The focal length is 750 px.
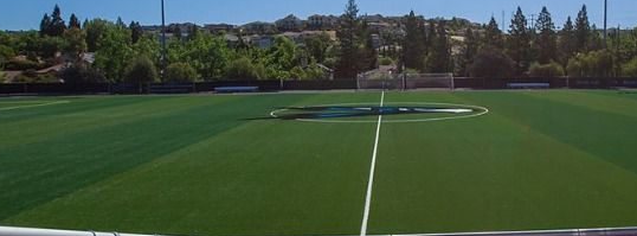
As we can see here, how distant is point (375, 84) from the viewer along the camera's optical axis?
241 feet

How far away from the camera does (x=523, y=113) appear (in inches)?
1581

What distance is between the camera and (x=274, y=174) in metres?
21.0

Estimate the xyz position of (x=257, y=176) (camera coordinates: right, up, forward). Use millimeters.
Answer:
(-1669, -1601, 20880)

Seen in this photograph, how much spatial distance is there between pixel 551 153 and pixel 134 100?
140 ft

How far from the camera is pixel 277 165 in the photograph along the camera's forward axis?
2272 centimetres

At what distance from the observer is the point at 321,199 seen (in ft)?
57.2

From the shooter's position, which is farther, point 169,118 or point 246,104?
point 246,104

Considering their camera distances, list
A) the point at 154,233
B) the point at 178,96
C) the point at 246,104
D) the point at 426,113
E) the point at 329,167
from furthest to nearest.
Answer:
the point at 178,96, the point at 246,104, the point at 426,113, the point at 329,167, the point at 154,233

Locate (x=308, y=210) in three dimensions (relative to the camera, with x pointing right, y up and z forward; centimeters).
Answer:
(-21, -200, 1635)

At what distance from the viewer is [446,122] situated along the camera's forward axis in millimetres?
35171

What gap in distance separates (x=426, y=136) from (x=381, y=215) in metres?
14.0

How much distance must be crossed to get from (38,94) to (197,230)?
2423 inches

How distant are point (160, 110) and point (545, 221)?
35.4 meters

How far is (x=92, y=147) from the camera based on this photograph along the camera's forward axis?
92.0 ft

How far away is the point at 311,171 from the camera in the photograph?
2147 centimetres

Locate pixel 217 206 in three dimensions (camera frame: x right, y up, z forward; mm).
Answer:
(-2254, -1989, 16992)

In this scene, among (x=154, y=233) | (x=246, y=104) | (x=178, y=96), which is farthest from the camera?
(x=178, y=96)

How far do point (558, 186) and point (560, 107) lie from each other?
27808 millimetres

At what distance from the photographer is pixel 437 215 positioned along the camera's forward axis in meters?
15.7

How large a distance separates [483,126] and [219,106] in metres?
22.2

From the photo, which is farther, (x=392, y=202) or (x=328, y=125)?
(x=328, y=125)

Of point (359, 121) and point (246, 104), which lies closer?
point (359, 121)
